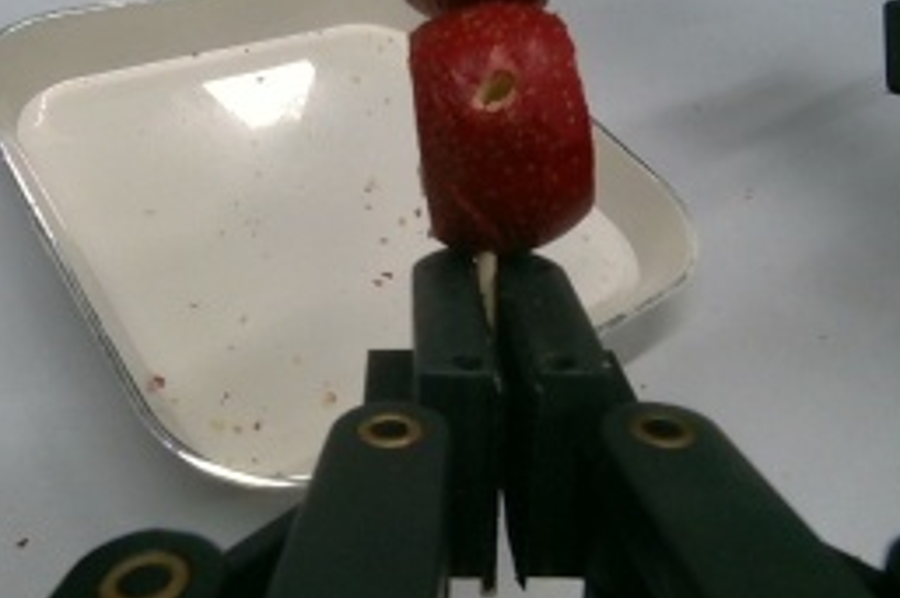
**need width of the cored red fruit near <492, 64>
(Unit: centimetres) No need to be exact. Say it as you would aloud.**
Two centimetres

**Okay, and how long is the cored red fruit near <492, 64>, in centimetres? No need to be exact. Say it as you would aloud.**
Three centimetres

